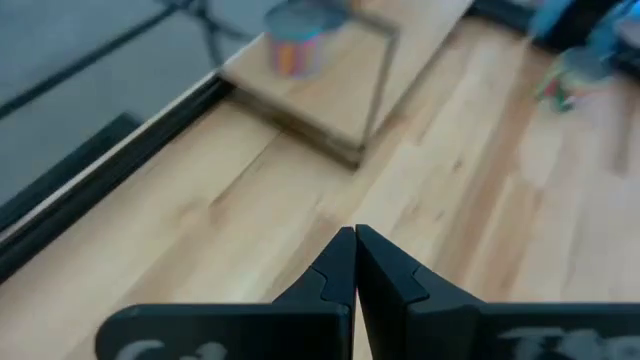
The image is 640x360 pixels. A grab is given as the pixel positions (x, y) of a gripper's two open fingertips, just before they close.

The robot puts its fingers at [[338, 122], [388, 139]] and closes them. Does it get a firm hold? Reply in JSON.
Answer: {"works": false, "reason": "misses"}

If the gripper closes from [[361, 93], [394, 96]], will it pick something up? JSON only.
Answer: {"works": true}

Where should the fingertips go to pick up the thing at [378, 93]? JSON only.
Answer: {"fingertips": [[362, 96], [391, 102]]}

